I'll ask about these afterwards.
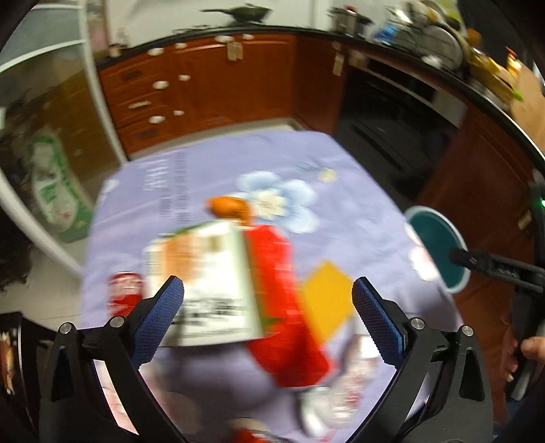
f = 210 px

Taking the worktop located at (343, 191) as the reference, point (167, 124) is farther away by 76.4 centimeters.
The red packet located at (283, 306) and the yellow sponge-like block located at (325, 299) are 7.3 centimeters apart.
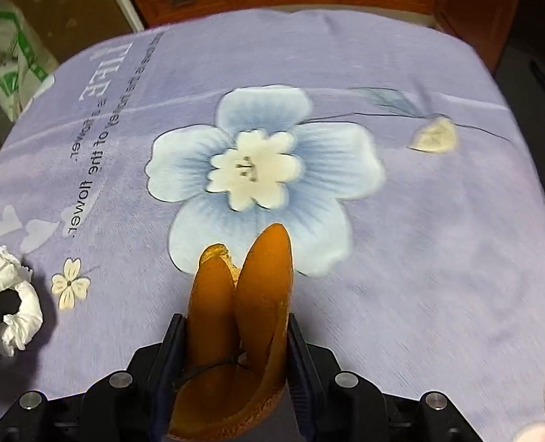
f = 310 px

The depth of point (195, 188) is 20.7 centimeters.
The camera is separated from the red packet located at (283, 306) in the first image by 17.0 centimeters.
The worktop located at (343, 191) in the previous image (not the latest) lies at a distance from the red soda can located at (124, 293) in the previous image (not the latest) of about 38.3 centimeters.
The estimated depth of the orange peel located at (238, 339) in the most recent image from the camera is 10.1 centimeters.
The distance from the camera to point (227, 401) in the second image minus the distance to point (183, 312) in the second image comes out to -8.3 centimeters.
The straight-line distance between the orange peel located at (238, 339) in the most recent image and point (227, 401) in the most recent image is 2.3 centimeters.
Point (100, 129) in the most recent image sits 24.9 centimeters from the camera.
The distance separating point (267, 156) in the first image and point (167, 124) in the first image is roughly 106.5 centimeters.
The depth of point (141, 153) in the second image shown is 22.8 centimeters.
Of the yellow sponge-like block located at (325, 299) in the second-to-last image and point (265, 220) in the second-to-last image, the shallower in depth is the yellow sponge-like block located at (325, 299) in the second-to-last image.
